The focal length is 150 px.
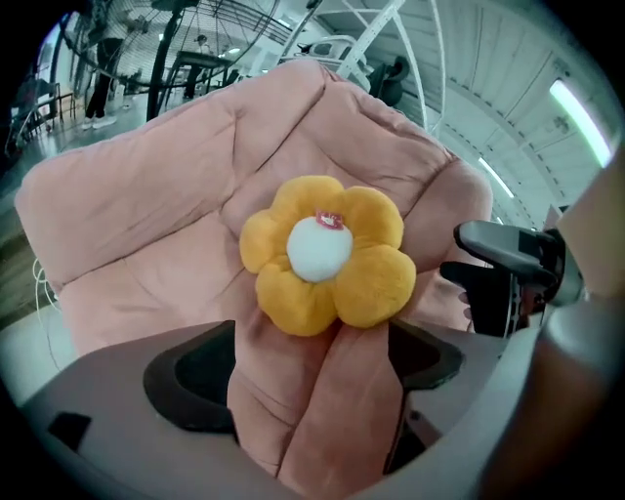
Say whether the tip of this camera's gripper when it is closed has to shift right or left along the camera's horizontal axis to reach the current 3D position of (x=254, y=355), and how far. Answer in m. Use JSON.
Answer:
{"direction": "left", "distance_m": 0.105}

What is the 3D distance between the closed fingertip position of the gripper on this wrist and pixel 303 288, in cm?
11.1

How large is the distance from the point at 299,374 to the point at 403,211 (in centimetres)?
37.1

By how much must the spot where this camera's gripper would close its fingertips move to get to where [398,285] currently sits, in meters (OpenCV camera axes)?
(0.102, -0.006, 0.064)

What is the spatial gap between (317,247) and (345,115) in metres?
0.32

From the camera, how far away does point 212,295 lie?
0.751 feet

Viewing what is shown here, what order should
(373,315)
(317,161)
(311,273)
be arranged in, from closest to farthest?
(373,315), (311,273), (317,161)

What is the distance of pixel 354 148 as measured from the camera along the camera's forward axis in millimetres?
292

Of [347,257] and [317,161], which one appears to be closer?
[347,257]

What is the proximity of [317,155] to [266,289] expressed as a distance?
0.31 meters

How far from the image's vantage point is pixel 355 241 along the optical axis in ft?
0.77

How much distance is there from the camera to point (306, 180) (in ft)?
0.89

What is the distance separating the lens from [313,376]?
0.589 ft

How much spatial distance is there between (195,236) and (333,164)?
33.6 cm

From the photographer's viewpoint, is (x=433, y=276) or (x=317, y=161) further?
(x=317, y=161)

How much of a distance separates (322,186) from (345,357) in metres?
0.28

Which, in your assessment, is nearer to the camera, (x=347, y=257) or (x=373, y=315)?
(x=373, y=315)

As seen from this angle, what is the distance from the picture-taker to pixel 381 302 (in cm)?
17.4

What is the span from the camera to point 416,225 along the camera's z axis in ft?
0.85

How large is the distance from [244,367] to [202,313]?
0.12 meters

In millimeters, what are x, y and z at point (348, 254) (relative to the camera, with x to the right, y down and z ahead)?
(54, 8, 232)

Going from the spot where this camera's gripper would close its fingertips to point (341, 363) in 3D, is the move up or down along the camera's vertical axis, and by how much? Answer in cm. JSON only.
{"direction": "down", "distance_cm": 9.9}

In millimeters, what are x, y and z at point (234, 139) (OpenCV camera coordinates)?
(-163, -226, 239)

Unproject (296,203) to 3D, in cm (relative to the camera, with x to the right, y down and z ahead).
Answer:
(-3.4, -8.6, 26.6)

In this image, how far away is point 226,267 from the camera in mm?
261

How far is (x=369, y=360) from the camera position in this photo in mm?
145

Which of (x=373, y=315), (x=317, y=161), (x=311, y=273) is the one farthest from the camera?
(x=317, y=161)
